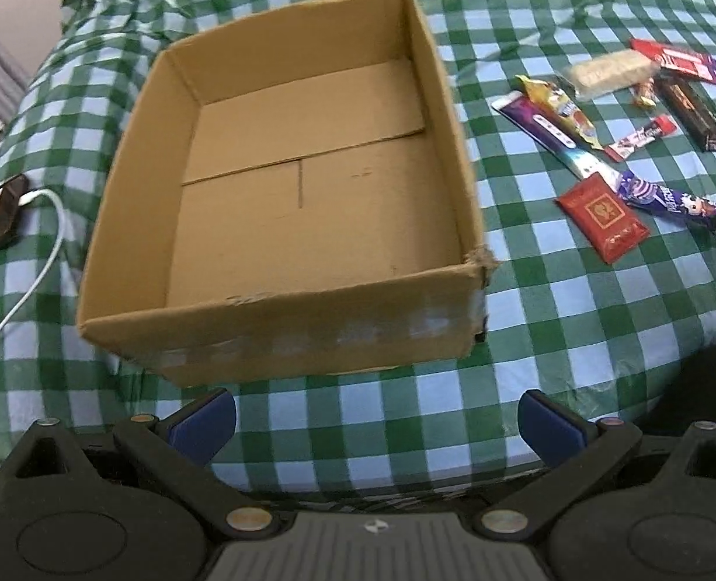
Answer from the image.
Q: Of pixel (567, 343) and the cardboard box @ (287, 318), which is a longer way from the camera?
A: pixel (567, 343)
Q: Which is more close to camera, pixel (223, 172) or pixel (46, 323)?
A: pixel (46, 323)
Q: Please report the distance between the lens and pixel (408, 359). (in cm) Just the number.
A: 31.8
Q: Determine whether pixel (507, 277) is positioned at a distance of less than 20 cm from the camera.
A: No.
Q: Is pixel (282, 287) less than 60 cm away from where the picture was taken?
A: Yes.
